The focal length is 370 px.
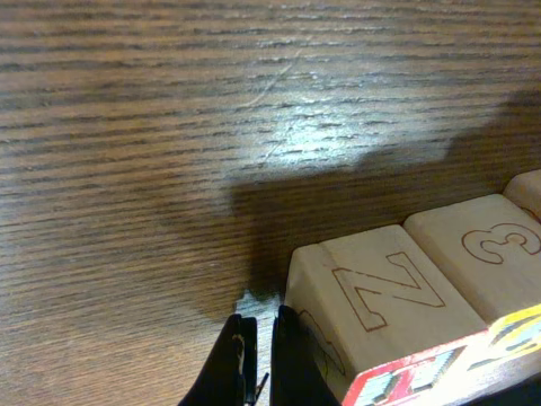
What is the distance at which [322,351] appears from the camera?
0.08 m

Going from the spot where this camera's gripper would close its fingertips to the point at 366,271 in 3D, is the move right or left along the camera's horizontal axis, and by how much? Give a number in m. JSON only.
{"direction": "right", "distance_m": 0.027}

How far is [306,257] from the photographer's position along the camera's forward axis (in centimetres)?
8.3

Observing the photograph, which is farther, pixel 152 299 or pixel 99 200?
pixel 152 299

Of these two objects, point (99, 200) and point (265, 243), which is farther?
point (265, 243)

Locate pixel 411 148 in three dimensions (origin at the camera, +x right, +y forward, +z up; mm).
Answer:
(29, 78, 11)

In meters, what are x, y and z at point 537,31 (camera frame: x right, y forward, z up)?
(0.049, 0.069, 0.031)

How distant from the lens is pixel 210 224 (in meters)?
0.07

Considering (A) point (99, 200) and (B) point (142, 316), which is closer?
(A) point (99, 200)

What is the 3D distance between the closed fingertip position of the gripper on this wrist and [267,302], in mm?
9

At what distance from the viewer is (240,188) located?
0.228 feet

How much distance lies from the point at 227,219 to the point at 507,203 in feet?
0.24

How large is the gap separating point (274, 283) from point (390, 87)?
53 mm

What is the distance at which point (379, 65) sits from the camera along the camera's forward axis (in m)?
0.06

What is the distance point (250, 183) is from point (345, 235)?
1.26 inches

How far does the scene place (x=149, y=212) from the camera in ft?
0.22

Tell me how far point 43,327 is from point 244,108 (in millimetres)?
63

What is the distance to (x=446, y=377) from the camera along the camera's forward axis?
8.3 centimetres

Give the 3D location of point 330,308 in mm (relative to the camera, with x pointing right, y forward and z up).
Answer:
(12, 74, -21)

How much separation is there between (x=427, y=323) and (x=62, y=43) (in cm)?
7.6

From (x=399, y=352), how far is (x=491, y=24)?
60 mm

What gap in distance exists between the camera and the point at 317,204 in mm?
79

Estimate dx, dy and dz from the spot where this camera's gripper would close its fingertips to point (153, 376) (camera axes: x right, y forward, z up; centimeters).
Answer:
(-2.7, 0.8, -1.6)

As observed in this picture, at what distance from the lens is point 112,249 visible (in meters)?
0.07
